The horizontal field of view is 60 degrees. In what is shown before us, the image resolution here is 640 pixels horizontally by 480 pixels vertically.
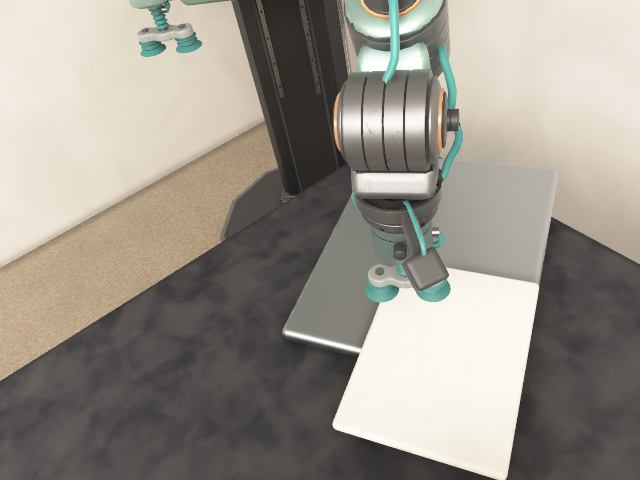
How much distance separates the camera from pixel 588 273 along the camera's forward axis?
62.6 cm

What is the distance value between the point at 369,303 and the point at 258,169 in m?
1.56

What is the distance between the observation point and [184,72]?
2.02 meters

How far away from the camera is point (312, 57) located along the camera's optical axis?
4.031 ft

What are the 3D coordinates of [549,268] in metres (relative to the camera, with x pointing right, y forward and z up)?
(0.266, 0.640, -0.033)

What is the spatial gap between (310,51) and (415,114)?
928mm

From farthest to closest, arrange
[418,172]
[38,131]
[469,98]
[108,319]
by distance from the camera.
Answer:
[38,131] → [469,98] → [108,319] → [418,172]

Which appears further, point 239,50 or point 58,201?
point 239,50

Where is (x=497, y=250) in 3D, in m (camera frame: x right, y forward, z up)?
(0.208, 0.649, -0.012)

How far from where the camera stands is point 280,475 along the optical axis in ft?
1.72

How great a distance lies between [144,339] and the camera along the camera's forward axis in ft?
2.19

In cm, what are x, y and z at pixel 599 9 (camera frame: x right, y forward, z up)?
(55.3, 109.4, 45.6)

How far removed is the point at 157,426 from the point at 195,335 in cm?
11.5

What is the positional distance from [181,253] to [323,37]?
0.95 m

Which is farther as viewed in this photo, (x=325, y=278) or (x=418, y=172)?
(x=325, y=278)

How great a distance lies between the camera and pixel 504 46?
1332 mm

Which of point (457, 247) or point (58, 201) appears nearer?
point (457, 247)

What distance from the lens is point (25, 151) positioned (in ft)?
5.98

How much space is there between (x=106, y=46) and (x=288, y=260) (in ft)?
4.72

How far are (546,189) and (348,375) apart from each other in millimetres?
353

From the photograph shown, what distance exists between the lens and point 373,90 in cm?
36.8

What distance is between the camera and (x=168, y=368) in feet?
2.08

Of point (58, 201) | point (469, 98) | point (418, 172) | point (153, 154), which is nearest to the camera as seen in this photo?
point (418, 172)
